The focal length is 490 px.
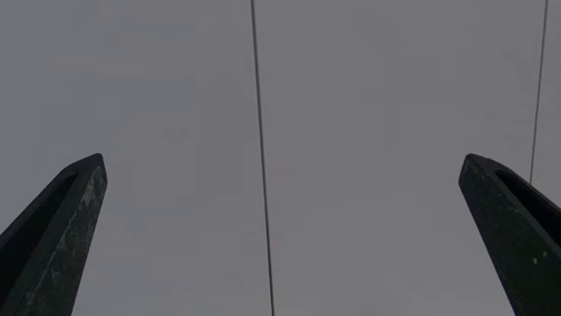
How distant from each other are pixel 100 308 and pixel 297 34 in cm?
42.7

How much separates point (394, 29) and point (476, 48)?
11.9cm

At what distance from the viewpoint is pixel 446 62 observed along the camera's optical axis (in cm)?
64.6

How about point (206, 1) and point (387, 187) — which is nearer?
point (206, 1)

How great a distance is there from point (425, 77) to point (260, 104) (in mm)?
218

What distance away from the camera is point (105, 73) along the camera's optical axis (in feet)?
1.775

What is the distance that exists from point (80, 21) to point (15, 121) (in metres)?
0.135

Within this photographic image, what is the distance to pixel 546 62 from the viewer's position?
26.88 inches

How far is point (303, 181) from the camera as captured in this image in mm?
637

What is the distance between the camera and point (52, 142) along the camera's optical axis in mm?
543

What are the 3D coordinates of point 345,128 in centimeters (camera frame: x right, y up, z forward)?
(8.1, 3.7, 63.3)

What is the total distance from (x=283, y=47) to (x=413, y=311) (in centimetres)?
43.7

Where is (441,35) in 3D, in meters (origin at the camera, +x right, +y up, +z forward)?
(0.201, 0.153, 0.635)

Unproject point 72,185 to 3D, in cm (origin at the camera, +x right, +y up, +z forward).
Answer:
(-4.4, -0.6, 10.0)

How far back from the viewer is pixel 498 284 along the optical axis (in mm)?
764

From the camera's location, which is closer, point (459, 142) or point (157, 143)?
point (157, 143)

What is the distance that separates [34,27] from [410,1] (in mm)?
439

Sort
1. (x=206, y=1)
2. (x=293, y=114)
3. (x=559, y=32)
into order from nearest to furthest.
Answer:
(x=206, y=1), (x=293, y=114), (x=559, y=32)

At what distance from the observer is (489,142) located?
0.693 meters

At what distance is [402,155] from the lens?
66.4cm

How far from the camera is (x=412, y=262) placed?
0.713m

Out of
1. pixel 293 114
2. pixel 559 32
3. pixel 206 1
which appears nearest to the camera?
pixel 206 1

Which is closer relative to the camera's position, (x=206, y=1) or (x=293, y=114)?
(x=206, y=1)
